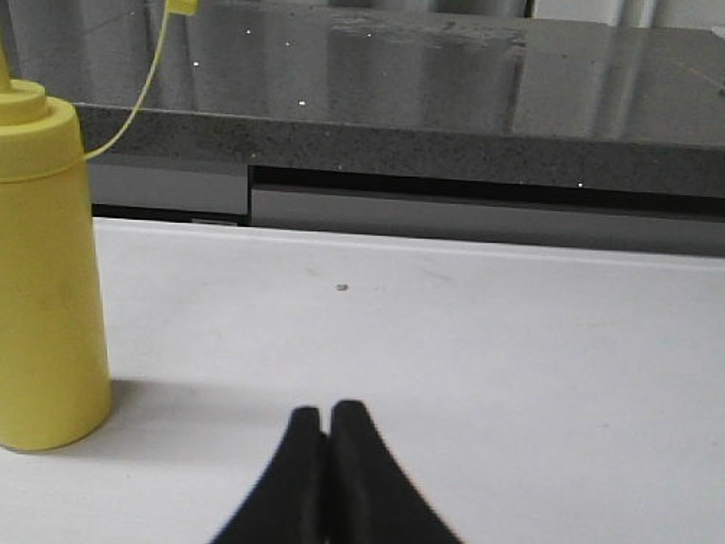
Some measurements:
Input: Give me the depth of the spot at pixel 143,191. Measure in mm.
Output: Estimated at 586 mm.
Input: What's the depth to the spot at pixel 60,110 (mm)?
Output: Somewhere near 303 mm.
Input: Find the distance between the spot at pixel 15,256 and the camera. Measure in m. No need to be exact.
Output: Close to 0.29 m.
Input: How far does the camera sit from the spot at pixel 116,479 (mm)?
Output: Somewhere near 334 mm.
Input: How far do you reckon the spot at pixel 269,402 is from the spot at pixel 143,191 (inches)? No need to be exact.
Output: I'd say 11 in.
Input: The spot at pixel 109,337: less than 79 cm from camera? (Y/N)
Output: Y
